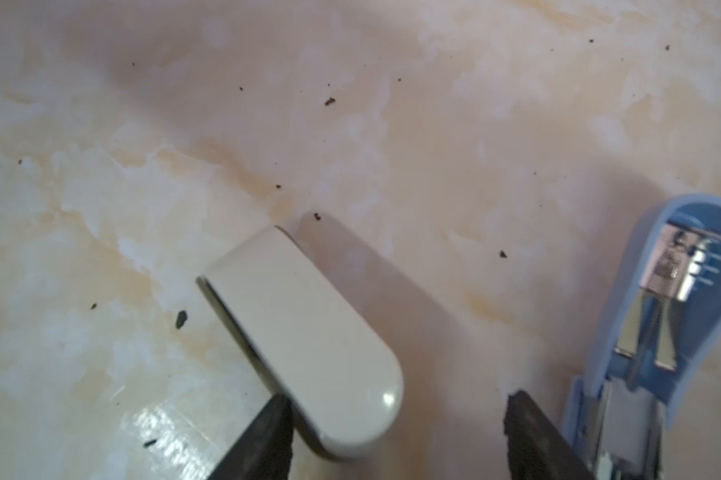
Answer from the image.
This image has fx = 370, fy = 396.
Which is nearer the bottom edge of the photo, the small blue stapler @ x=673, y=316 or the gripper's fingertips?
the gripper's fingertips
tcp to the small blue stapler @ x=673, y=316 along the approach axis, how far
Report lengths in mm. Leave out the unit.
16
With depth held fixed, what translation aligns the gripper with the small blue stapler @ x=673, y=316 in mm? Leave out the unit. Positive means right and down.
+78, -14
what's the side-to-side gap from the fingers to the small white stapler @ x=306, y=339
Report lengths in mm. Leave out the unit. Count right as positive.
-20
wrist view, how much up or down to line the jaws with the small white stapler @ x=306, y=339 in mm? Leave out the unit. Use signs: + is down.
-21
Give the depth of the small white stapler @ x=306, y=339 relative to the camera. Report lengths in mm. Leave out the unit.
88
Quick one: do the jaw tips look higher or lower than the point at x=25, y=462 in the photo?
higher
